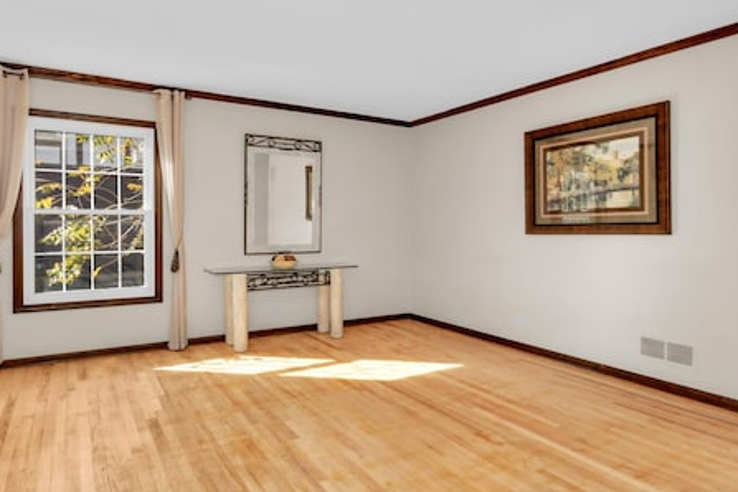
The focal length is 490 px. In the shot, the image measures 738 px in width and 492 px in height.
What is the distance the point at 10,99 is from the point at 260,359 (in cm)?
328

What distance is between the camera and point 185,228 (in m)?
5.19

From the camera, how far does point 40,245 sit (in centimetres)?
456

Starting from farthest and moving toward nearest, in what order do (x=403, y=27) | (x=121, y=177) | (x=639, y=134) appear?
(x=121, y=177), (x=639, y=134), (x=403, y=27)

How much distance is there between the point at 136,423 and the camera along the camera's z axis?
328cm

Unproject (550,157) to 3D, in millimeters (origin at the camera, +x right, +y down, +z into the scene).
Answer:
(1774, -881, 4856)

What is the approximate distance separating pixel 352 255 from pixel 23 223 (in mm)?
3587

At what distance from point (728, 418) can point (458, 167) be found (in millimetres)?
3542

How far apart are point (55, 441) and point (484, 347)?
3.90 meters

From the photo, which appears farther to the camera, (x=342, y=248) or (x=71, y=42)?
(x=342, y=248)

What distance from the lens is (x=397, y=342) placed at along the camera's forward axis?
557 cm

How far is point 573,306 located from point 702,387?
3.80ft

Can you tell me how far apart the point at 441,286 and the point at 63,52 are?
4763 mm

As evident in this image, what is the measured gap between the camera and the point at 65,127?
454 cm

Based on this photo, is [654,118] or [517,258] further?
[517,258]

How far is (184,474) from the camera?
8.68 feet

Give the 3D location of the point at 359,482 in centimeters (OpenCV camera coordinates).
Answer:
(-6, 118, 260)

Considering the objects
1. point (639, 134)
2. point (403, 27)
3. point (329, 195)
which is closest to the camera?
point (403, 27)

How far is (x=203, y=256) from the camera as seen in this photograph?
5.32m

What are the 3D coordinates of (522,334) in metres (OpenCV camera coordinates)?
(1.58, 0.89, 5.26)

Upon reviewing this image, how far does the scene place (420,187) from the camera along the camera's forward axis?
22.1 feet

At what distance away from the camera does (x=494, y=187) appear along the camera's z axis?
555 centimetres

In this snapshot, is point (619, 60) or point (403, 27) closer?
point (403, 27)
